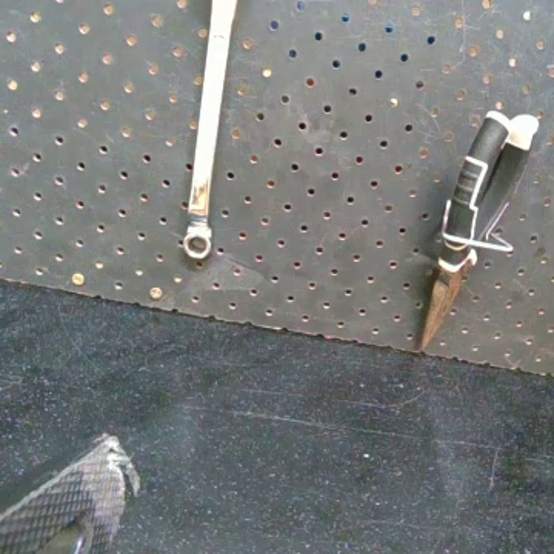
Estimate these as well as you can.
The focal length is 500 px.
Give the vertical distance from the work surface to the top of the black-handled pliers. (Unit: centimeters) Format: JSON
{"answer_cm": 17.3}

